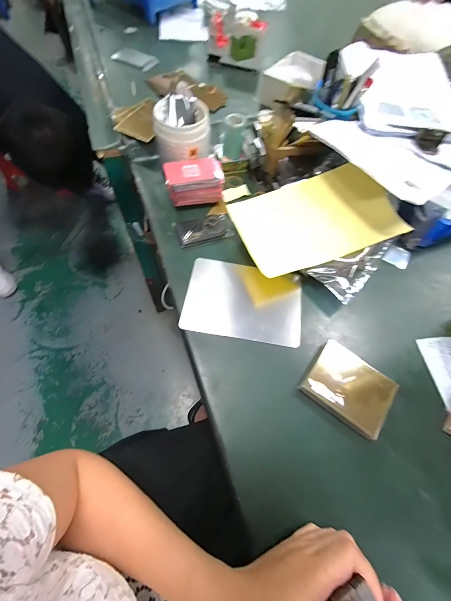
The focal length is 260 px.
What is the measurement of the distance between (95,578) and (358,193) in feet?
1.879

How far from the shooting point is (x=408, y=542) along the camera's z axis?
30.5 centimetres

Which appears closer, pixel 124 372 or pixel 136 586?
pixel 136 586

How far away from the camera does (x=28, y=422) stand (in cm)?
95.8

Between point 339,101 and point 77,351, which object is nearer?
point 339,101

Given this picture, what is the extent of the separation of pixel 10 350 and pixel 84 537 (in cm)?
111.9

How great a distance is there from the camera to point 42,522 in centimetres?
19.5

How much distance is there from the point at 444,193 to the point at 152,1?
34.58 inches

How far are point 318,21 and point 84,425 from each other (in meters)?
1.966

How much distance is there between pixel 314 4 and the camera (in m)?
1.134

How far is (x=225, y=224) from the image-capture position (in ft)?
1.508

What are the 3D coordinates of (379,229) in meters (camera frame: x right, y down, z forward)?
(0.257, -0.119, 0.436)

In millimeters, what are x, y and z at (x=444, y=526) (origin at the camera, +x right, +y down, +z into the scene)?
(256, 264, 305)

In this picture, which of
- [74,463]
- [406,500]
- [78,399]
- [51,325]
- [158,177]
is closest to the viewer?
[74,463]

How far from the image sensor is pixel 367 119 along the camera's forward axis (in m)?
0.500

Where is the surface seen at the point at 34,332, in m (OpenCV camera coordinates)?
(-0.812, 0.135, 1.111)

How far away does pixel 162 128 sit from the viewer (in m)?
0.427

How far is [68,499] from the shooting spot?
0.827ft

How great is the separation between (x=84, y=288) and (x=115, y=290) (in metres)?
0.144

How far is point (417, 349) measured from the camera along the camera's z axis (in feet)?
1.289

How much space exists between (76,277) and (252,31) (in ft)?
3.736

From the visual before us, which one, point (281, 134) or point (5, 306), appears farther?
point (5, 306)

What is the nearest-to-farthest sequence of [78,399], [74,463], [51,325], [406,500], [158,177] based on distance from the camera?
1. [74,463]
2. [406,500]
3. [158,177]
4. [78,399]
5. [51,325]
